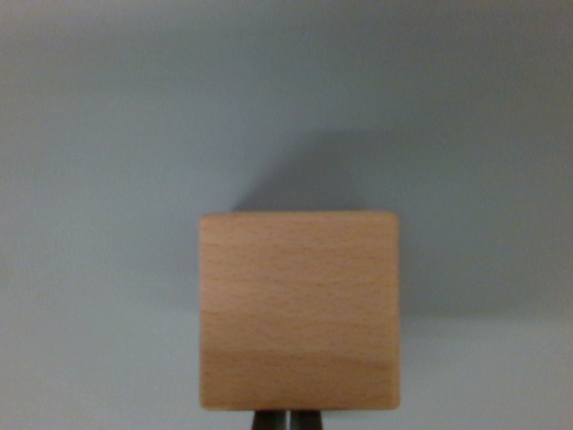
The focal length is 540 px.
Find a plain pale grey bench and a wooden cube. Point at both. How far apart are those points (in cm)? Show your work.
Plain pale grey bench: pixel (98, 178), depth ~ 15.7 cm
Wooden cube: pixel (300, 311), depth ~ 11.5 cm
Offset in the image plane ~ 6.5 cm
Depth offset = 15.7 - 11.5 = 4.2 cm
Distance = sqrt(offset in the image plane**2 + depth offset**2) = sqrt(6.5**2 + 4.2**2) = 7.7 cm
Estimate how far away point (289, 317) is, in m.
0.115
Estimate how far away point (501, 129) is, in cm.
15.5
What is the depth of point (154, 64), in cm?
15.5
